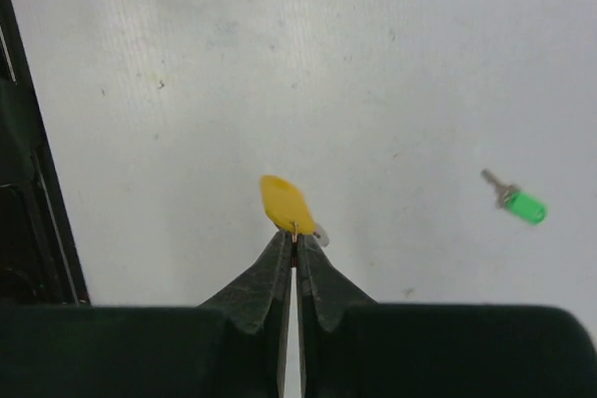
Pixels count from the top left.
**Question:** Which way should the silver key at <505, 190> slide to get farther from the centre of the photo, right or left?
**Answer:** right

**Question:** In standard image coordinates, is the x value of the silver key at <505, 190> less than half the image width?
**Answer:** no

